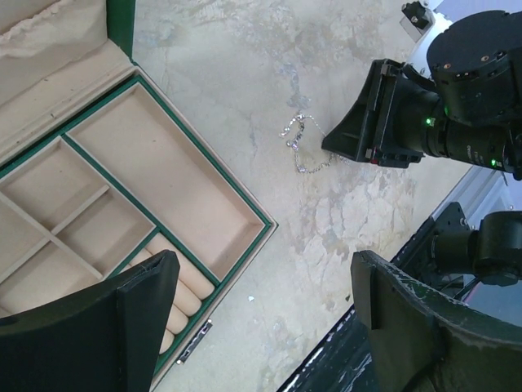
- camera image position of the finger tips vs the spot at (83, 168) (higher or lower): lower
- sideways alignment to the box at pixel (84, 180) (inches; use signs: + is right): -5.1
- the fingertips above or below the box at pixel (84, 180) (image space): below
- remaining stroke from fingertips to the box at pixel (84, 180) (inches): 3.4
